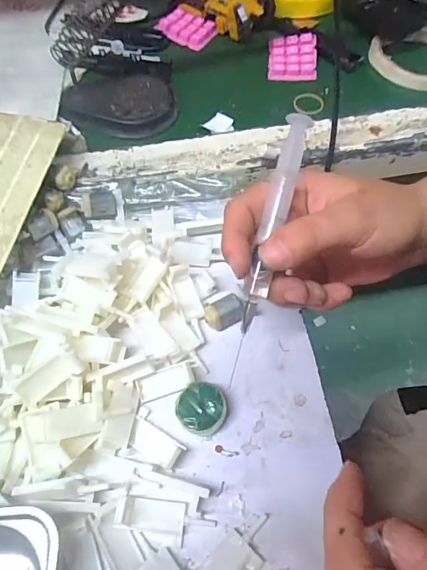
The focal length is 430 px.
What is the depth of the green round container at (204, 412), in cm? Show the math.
Edges: (201, 381), (201, 436)
Physical size ≈ 3.7 cm
Apparent size = 436 - 381 = 55 px
Distance from the camera = focal length * physical size / apparent size = 430 * 3.7 / 55 = 28.9 cm
